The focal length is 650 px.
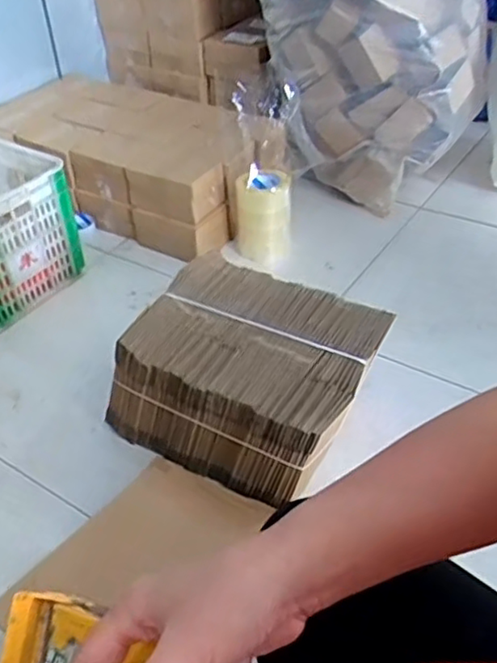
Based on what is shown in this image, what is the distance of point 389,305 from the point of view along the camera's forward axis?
1.47 meters

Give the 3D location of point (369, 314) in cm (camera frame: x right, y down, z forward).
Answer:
(19.7, -2.7, 105.7)

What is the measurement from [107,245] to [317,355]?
868mm

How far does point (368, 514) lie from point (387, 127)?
1.44 m

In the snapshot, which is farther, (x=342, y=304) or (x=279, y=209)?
(x=279, y=209)

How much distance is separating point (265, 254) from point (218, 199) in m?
0.18

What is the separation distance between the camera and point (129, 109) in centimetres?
175.7

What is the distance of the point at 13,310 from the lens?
4.699 feet

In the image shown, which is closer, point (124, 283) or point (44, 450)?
point (44, 450)

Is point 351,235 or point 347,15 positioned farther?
point 351,235

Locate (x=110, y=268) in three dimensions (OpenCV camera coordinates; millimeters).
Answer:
(-344, -158, 1605)

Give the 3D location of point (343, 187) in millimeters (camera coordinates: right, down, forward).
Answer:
(256, -391, 1760)

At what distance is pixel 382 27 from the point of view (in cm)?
150.6

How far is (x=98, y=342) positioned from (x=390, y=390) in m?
0.63

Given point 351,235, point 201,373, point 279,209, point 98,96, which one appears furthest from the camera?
point 98,96

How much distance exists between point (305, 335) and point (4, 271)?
0.73m

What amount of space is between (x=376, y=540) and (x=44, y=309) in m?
1.28

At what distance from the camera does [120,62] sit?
6.849 feet

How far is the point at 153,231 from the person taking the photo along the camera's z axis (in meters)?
1.63

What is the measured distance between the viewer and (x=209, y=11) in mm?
1947

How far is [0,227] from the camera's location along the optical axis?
1337mm

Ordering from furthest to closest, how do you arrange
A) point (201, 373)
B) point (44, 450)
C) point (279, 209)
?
1. point (279, 209)
2. point (44, 450)
3. point (201, 373)

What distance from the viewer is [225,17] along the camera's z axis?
1968mm
